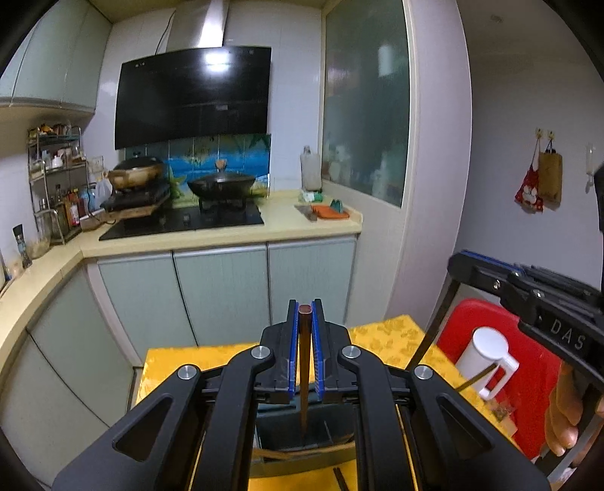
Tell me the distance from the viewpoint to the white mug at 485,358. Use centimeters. 42.7 cm
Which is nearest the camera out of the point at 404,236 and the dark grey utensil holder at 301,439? the dark grey utensil holder at 301,439
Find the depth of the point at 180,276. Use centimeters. 80.9 cm
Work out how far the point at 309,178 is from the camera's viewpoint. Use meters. 1.265 m
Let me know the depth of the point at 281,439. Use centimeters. 21.0 cm
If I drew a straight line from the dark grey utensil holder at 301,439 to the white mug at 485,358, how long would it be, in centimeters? 54.1 cm
